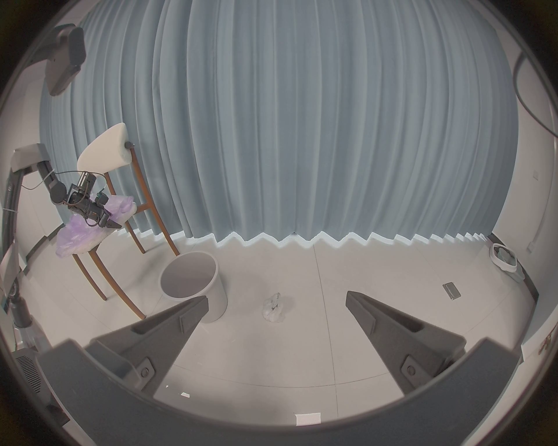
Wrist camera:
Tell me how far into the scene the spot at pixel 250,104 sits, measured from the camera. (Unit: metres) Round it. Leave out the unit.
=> 0.60
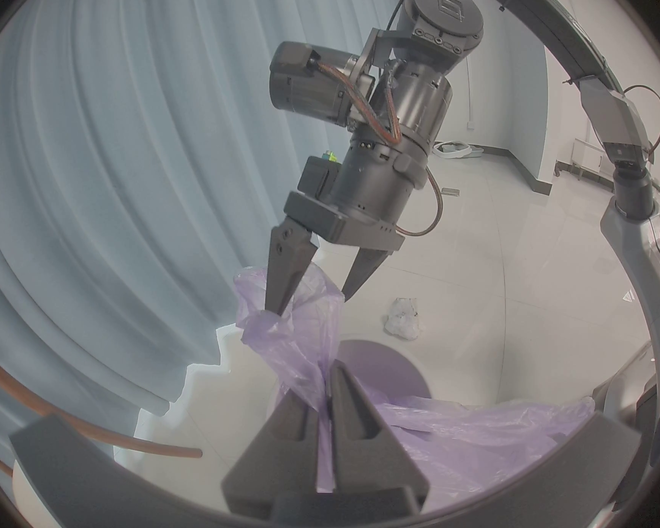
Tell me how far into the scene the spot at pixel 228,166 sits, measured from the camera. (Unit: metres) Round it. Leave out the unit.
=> 0.45
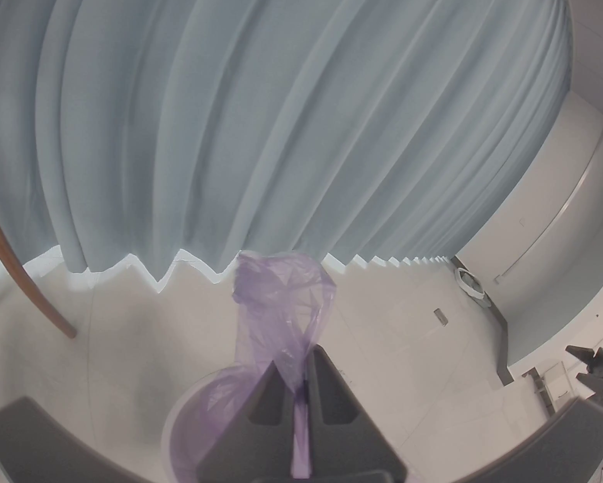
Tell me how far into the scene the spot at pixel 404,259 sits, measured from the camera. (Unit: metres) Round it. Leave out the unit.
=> 1.39
